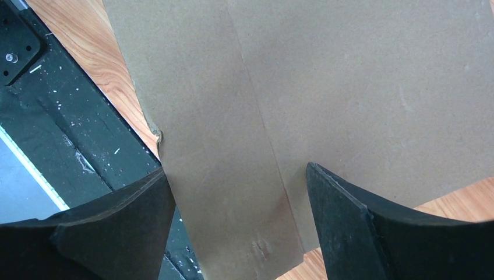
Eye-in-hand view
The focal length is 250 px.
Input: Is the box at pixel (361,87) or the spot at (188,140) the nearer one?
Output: The spot at (188,140).
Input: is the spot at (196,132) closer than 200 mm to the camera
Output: Yes.
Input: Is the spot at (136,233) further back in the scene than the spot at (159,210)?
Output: No.
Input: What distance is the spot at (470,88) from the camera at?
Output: 163 mm.
